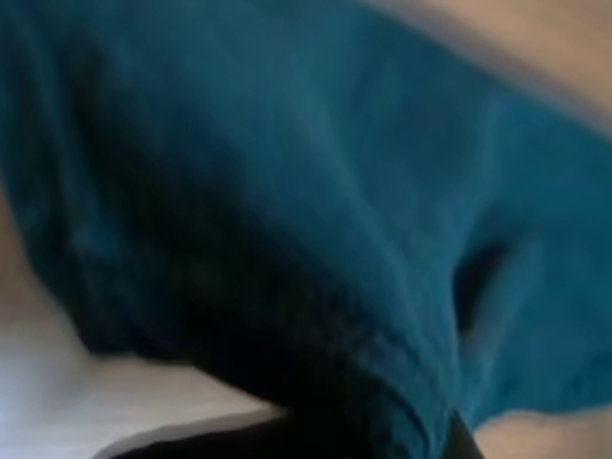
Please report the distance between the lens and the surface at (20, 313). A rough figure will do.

39 centimeters

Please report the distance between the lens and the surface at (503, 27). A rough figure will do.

61 centimeters

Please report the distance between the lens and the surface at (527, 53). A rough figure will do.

62 centimeters

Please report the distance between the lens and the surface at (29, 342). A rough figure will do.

39 centimeters

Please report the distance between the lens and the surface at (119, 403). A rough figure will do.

41 centimeters

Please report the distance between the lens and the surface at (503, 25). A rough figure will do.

61 centimeters

